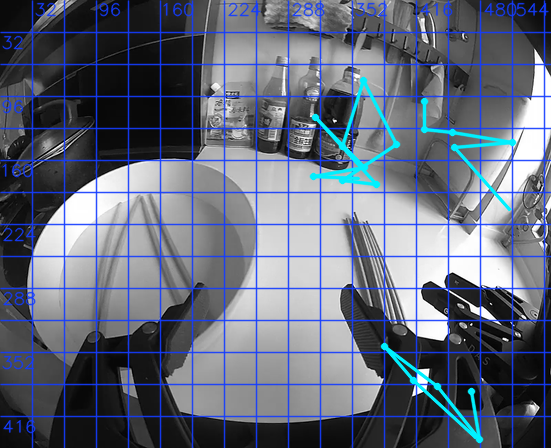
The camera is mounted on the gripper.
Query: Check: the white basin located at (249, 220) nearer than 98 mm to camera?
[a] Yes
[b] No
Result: b
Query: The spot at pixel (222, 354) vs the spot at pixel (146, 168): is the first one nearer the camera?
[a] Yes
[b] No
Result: a
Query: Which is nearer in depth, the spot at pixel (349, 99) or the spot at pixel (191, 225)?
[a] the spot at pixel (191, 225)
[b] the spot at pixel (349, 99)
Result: a
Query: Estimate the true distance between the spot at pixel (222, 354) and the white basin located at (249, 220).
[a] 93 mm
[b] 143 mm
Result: b
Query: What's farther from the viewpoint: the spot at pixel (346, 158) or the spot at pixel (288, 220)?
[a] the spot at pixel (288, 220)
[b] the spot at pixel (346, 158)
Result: b
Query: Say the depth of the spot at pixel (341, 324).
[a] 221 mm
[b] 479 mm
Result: a
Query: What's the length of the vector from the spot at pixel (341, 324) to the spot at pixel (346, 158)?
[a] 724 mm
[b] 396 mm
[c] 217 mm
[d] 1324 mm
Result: b
